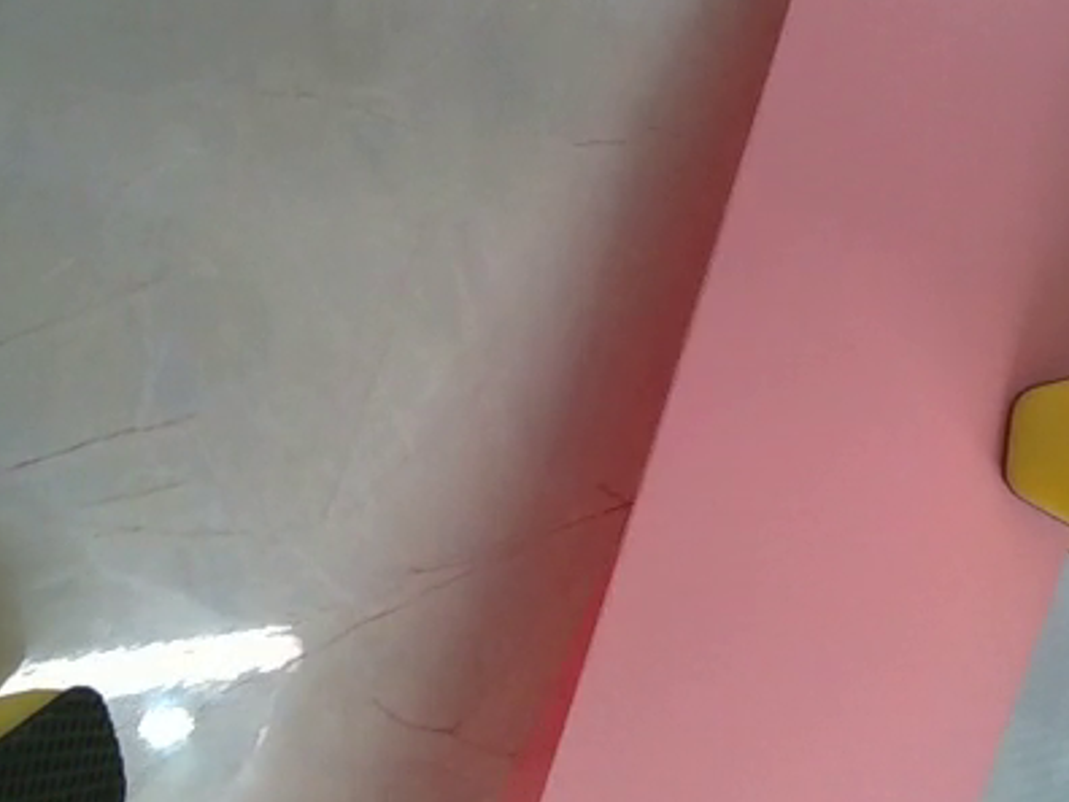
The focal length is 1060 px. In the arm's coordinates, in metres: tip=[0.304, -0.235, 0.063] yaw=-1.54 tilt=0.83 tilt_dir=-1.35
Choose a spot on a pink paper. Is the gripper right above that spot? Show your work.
Pink paper: at (994, 93)
Going straight down, the gripper lands at: (333, 566)
Offset right in the image ≈ 0.092 m
Offset up in the image ≈ 0.048 m
Image right, in the arm's axes = (cos(yaw), sin(yaw)) = (cos(-1.54), sin(-1.54)) = (0.031, -1.000)
Image up, in the arm's axes = (-sin(yaw), cos(yaw)) = (1.000, 0.031)
Move = offset right * image right + offset up * image up = 0.092 * (0.031, -1.000) + 0.048 * (1.000, 0.031) = (0.051, -0.091) m
New position = tip + move = (0.304, -0.235) + (0.051, -0.091) = (0.355, -0.326) m
Length of the move = sqrt(0.051^2 + (-0.091)^2) = 0.104 m
Lined up (within 0.02 m)? 0.104 >= 0.02, so no
